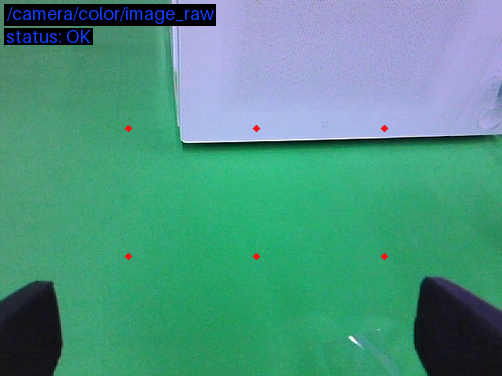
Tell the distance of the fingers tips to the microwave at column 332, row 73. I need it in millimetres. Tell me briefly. 413 mm away.
